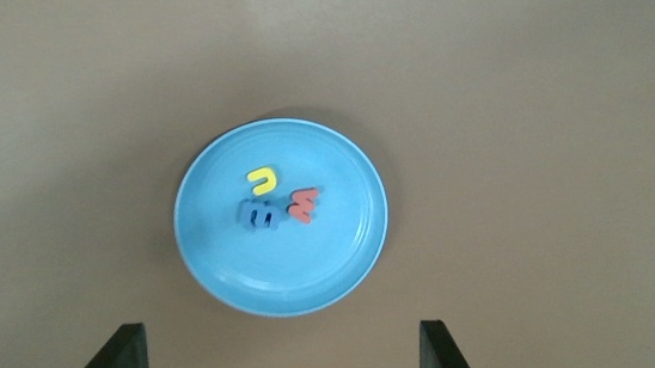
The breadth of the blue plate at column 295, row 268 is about 197 millimeters.
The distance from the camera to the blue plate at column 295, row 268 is 463 millimeters.
